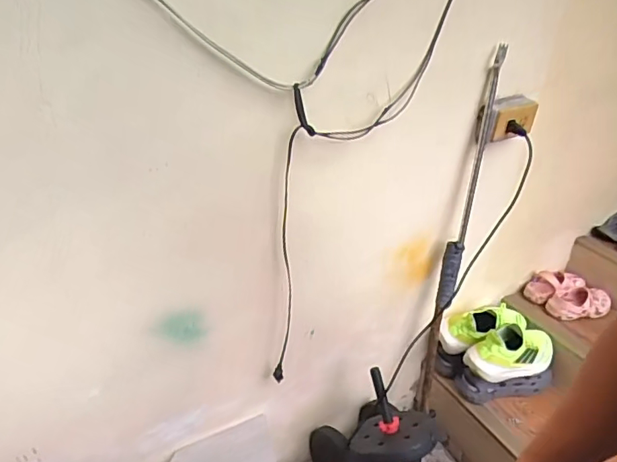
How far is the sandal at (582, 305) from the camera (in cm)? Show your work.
Edge pixels: (544, 306), (611, 300)
Actual span parallel to the image plane ~ 19.8 cm
Apparent span = sqrt((611 - 544)**2 + (306 - 300)**2) = 67 px
Focal length ~ 510 px
Depth = focal length * actual span / apparent span = 510 * 19.8 / 67 = 150.7 cm
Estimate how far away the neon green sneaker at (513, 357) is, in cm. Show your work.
Edge pixels: (463, 362), (552, 344)
Actual span parallel to the image plane ~ 24.0 cm
Apparent span = sqrt((552 - 463)**2 + (362 - 344)**2) = 91 px
Depth = focal length * actual span / apparent span = 510 * 24.0 / 91 = 134.5 cm
